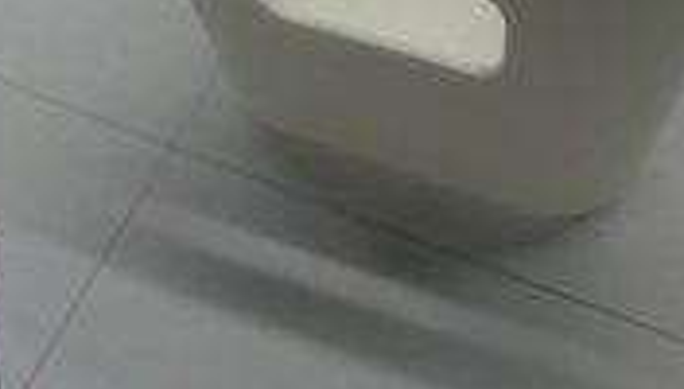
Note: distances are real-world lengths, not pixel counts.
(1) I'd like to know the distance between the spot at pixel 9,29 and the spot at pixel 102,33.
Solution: They're about 1.0 in apart.
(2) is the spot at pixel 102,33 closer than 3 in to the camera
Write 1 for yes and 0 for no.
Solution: 0
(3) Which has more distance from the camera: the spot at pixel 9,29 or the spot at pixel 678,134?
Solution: The spot at pixel 9,29 lies farther out.
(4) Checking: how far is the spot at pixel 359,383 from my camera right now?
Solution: The depth is 6.5 in.
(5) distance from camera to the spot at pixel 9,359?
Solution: It's 6.8 in away.
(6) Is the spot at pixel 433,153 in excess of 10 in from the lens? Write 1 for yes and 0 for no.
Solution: 0
